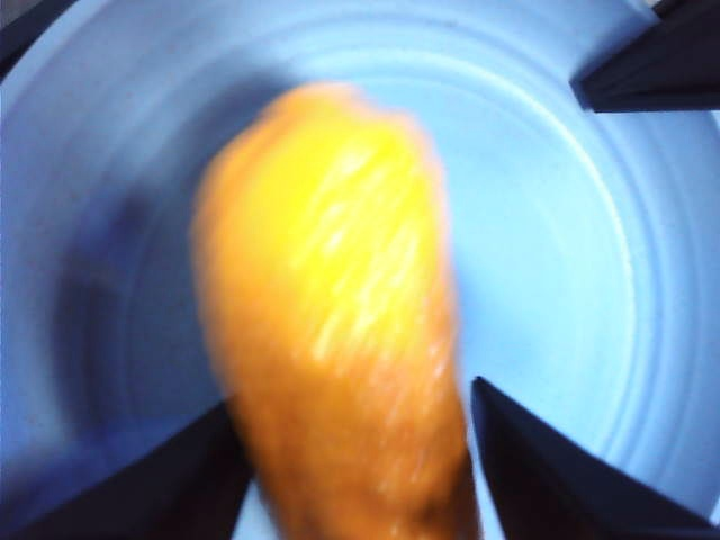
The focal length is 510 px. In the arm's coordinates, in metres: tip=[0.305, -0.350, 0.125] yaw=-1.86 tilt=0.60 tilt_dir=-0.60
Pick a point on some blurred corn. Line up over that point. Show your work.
Blurred corn: at (339, 325)
Going straight down, the gripper lands at: (372, 393)
Error right in the picture ≈ -0.012 m
Error up in the picture ≈ 0.013 m
Picture right, in the arm's axes = (cos(yaw), sin(yaw)) = (cos(-1.86), sin(-1.86)) = (-0.285, -0.958)
Picture up, in the arm's axes = (-sin(yaw), cos(yaw)) = (0.958, -0.285)
Move = error right × picture right + error up × picture up = -0.012 × (-0.285, -0.958) + 0.013 × (0.958, -0.285) = (0.016, 0.008) m
New position = tip + move = (0.305, -0.350) + (0.016, 0.008) = (0.321, -0.342) m
Length of the move = √(0.016² + 0.008²) = 0.018 m
Already lined up (within 0.02 m)? 0.018 < 0.02, so yes
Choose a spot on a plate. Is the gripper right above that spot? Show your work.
Plate: at (586, 281)
Going straight down, the gripper lands at: (372, 393)
Error right in the picture ≈ 0.075 m
Error up in the picture ≈ 0.034 m
Picture right, in the arm's axes = (cos(yaw), sin(yaw)) = (cos(-1.86), sin(-1.86)) = (-0.285, -0.958)
Picture up, in the arm's axes = (-sin(yaw), cos(yaw)) = (0.958, -0.285)
Move = error right × picture right + error up × picture up = 0.075 × (-0.285, -0.958) + 0.034 × (0.958, -0.285) = (0.011, -0.082) m
New position = tip + move = (0.305, -0.350) + (0.011, -0.082) = (0.316, -0.432) m
Length of the move = √(0.011² + (-0.082)²) = 0.083 m
Lined up (within 0.02 m)? 0.083 ≥ 0.02, so no
